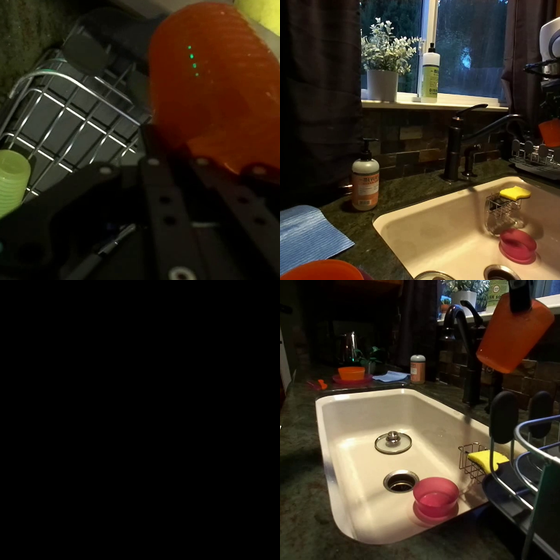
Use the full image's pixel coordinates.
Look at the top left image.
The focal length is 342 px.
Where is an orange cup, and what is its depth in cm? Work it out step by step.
Pixel: (223, 70)
Endpoints: (168, 145), (278, 61)
Apparent size = √((278 - 168)² + (145 - 61)²) = 138 px
Actual size ≈ 6.0 cm
Depth = focal length × actual size / apparent size = 342 × 6.0 / 138 = 14.9 cm
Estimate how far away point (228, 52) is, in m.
0.151
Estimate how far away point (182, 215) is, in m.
0.091
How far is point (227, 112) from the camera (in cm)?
12.8
